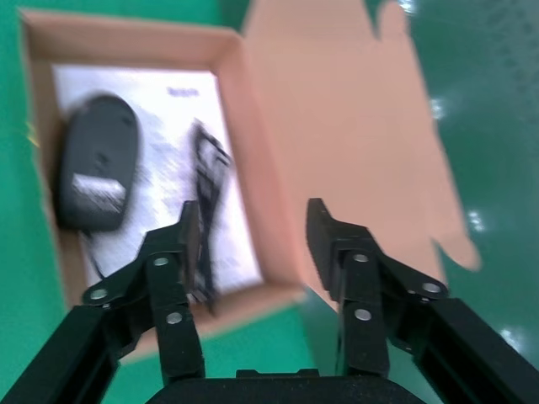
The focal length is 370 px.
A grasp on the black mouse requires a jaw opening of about 55 millimetres.
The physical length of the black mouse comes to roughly 110 millimetres.
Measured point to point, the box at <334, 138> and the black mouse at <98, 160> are 227 millimetres apart.
